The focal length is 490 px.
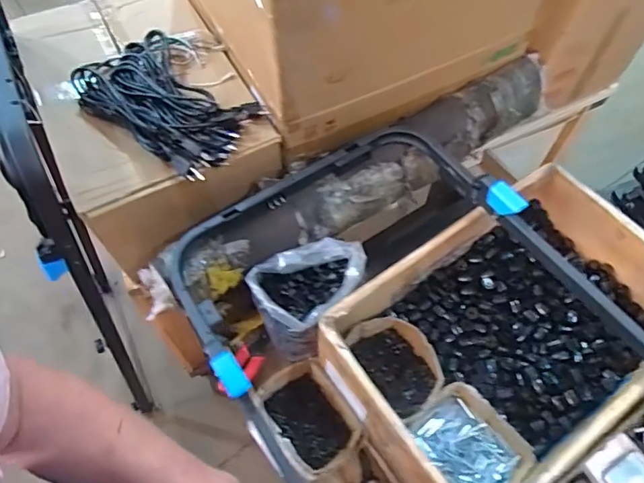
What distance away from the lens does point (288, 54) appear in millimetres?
701

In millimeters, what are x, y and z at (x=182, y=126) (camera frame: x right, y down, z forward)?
(-240, -199, 843)

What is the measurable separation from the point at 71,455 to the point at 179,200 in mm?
445

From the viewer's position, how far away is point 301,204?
0.82 m

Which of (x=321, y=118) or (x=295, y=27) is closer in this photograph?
(x=295, y=27)

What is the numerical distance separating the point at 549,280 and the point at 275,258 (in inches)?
19.68

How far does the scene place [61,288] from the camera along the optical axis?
1.68 meters

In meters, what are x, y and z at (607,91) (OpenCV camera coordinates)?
(0.728, -0.381, 1.244)

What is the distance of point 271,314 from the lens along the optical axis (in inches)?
30.02

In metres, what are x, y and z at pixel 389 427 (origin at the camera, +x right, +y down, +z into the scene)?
(0.091, 0.253, 0.664)

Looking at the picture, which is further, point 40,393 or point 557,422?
point 557,422

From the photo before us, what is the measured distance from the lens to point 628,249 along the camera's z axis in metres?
0.82

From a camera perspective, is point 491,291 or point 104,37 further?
point 104,37

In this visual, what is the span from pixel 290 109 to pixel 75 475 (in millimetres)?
576

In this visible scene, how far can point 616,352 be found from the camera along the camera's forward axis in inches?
31.84

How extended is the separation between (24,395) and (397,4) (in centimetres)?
68.0

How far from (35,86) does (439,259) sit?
2.715 feet

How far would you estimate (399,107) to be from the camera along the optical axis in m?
0.91

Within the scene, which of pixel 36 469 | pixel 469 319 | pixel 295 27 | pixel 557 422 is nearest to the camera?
pixel 36 469

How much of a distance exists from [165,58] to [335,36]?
0.40m

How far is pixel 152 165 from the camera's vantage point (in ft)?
2.69

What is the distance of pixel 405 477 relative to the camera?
0.70 meters

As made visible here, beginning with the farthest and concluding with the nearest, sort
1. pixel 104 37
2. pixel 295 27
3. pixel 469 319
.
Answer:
pixel 104 37
pixel 469 319
pixel 295 27
